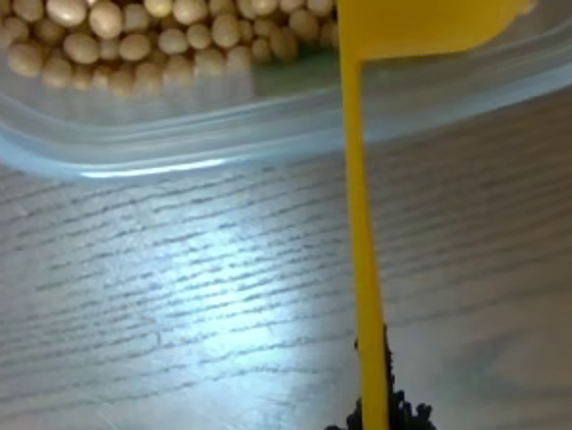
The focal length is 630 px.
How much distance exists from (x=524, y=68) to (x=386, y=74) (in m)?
0.029

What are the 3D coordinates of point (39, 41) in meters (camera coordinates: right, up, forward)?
(-0.051, 0.036, 0.141)

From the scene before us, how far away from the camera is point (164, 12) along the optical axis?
146 millimetres

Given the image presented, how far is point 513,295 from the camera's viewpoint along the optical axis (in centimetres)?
23.9

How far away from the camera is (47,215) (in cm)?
21.4

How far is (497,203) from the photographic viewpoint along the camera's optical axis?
22.0 cm

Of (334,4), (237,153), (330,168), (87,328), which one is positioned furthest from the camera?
(87,328)

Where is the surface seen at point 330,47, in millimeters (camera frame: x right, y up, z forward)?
(11, 39, 147)

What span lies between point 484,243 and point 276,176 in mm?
82

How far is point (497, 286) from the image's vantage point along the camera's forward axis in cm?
23.6

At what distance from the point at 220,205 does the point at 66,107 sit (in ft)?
0.281

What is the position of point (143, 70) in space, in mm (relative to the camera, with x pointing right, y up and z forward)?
(-31, 32, 145)

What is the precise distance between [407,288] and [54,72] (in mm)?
145

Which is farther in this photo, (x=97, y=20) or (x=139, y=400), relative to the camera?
(x=139, y=400)

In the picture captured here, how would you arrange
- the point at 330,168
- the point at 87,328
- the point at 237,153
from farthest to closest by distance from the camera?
the point at 87,328, the point at 330,168, the point at 237,153

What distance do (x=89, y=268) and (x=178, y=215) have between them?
37mm

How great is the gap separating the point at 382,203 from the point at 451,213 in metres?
0.026

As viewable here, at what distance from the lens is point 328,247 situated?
22.4 centimetres

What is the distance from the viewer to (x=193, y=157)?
0.125 meters

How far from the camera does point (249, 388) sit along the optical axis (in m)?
0.251

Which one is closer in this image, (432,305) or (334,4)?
(334,4)

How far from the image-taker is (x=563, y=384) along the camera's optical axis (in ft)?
0.856
